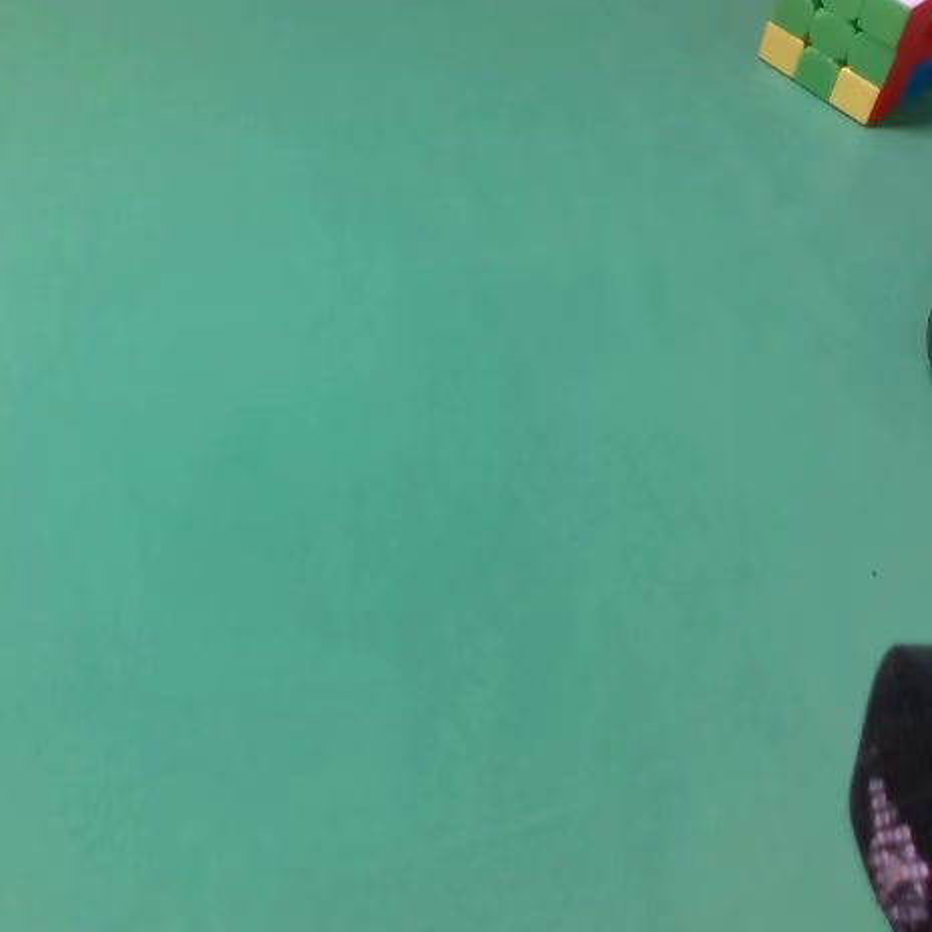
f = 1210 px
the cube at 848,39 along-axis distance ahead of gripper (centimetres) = 37
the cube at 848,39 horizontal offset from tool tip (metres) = 0.20 to the right
